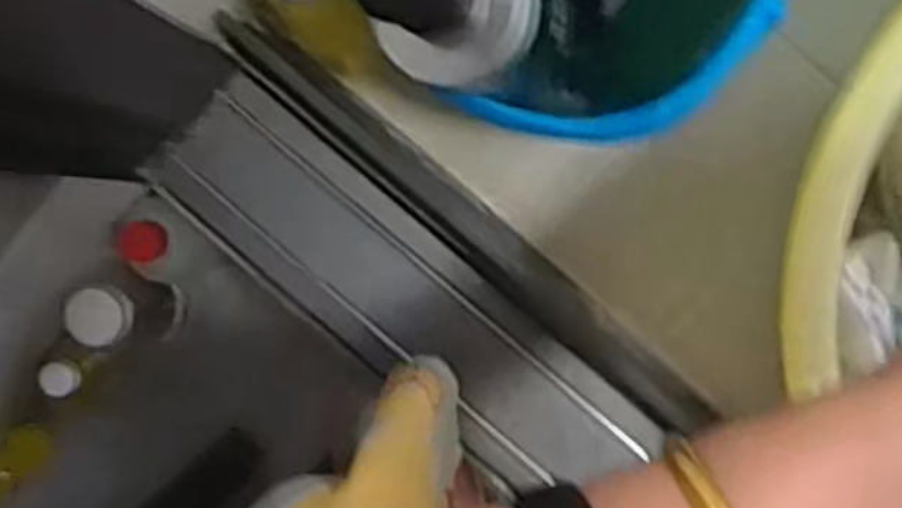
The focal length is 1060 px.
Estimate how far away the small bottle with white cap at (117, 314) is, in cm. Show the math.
Endpoints: (62, 313), (184, 313)
Real size ≈ 8.3 cm
Apparent size = 184 − 62 = 122 px
Depth = focal length × real size / apparent size = 1060 × 8.3 / 122 = 72.1 cm
